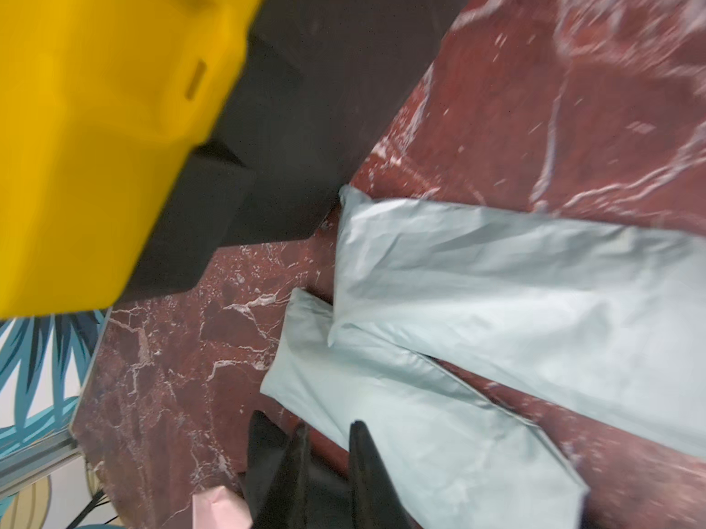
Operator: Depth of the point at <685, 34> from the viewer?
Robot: 13.6 centimetres
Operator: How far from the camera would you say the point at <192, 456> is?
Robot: 27.6 centimetres
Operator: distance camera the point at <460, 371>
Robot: 17.8 centimetres
